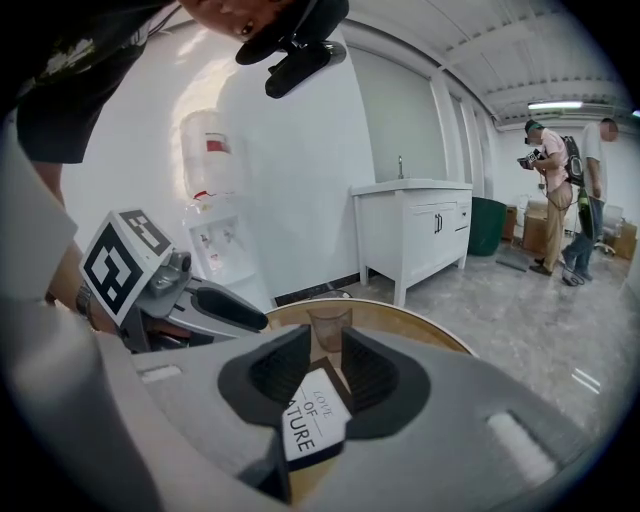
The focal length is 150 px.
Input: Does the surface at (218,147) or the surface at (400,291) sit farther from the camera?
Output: the surface at (400,291)
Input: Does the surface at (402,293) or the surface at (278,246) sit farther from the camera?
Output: the surface at (278,246)
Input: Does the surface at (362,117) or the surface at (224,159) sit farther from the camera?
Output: the surface at (362,117)
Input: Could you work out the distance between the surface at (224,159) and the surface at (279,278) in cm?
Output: 84.6 cm
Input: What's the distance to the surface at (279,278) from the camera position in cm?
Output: 110.4 cm
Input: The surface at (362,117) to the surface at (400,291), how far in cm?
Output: 134.8 cm
